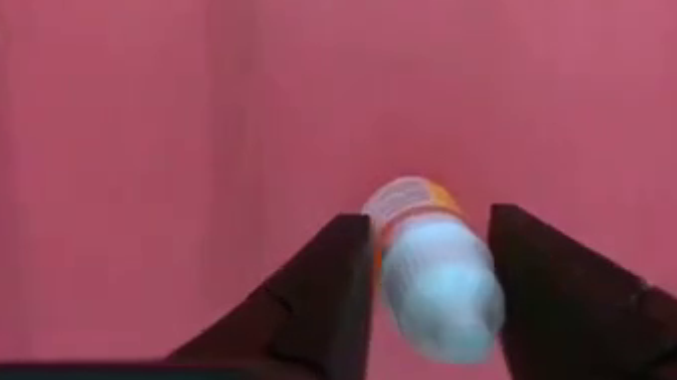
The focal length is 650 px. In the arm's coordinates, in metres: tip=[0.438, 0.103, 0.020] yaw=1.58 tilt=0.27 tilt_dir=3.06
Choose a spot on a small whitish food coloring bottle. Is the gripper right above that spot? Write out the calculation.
Small whitish food coloring bottle: pixel (430, 264)
Where the gripper would land: (427, 226)
Error right in the image: about -0.002 m
Error up in the image: about 0.000 m
Image right, in the arm's axes = (cos(yaw), sin(yaw)) = (cos(1.58), sin(1.58)) = (-0.009, 1.000)
Image up, in the arm's axes = (-sin(yaw), cos(yaw)) = (-1.000, -0.009)
Move = error right * image right + error up * image up = -0.002 * (-0.009, 1.000) + 0.000 * (-1.000, -0.009) = (0.000, -0.002) m
Target = tip + move = (0.438, 0.103) + (0.000, -0.002) = (0.438, 0.101) m
Length of the move = sqrt(0.000^2 + (-0.002)^2) = 0.002 m
Lined up (within 0.02 m)? 0.002 < 0.02, so yes
